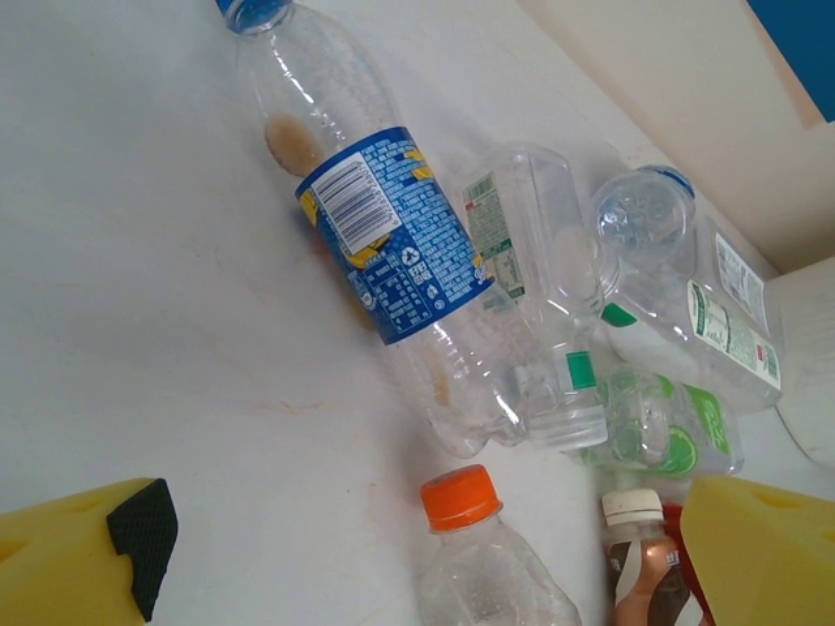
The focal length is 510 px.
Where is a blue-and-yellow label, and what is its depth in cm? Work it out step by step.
Location: (379, 208)
Endpoints: (343, 150), (442, 316)
Span in pixels = sqrt((442 - 343)^2 + (316 - 150)^2) = 193 px
Real span ≈ 7.5 cm
Distance = focal length * real span / span in pixels = 510 * 7.5 / 193 = 19.8 cm
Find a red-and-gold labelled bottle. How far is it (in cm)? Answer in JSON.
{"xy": [654, 596], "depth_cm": 26.4}
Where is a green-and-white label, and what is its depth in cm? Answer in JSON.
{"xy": [718, 326], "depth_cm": 34.0}
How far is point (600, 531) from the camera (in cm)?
30.1
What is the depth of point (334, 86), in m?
0.208
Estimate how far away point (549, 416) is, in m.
0.259
